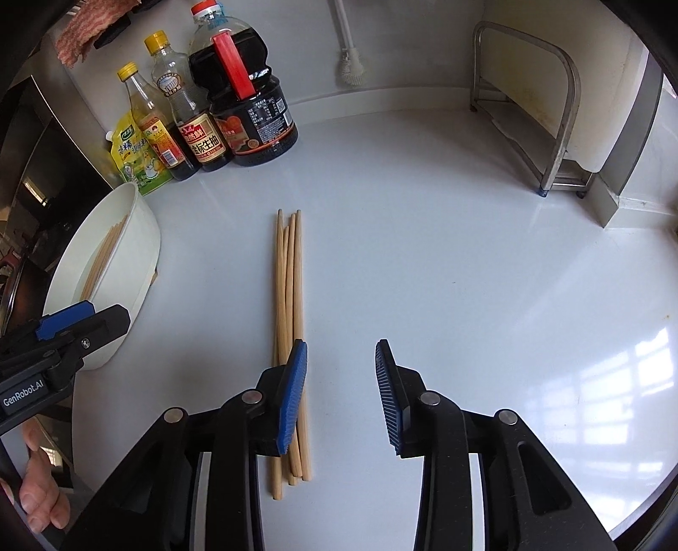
Operator: How far off is the spot at 526,205 from whoever took this picture? Use mm. No need to be exact. Tell me briefly.
Robot: The spot at 526,205 is at a depth of 209 millimeters.
Operator: how far is the spot at 400,485 from the spot at 320,437 in real life
Use mm. No need to be exact. Answer in a sentence.
Robot: The direct distance between the spot at 320,437 and the spot at 400,485 works out to 65 millimeters.
Operator: Distance of the spot at 320,437 from the lens? Use mm. No need to be exact. Answer in a sentence.
Robot: The estimated depth of the spot at 320,437 from the camera is 157 millimeters.
Operator: How far away from the viewer does the spot at 197,143 sit? Use mm. No need to be exact. Answer in a sentence.
Robot: The distance from the camera to the spot at 197,143 comes out to 298 millimeters.
Operator: Need to know the nearer one: the spot at 400,485 or the spot at 220,376. Answer in a sentence.
Robot: In the comparison between the spot at 400,485 and the spot at 220,376, the closer to the camera is the spot at 400,485.
Operator: Tell me if the spot at 311,269 is nearer to the camera than 110 millimeters. Write 1 for yes and 0 for no.
Robot: 0
Operator: What depth does the camera see the spot at 143,433 at? Use mm. No need to be exact. Answer in a sentence.
Robot: From the look of it, the spot at 143,433 is 173 millimeters from the camera.
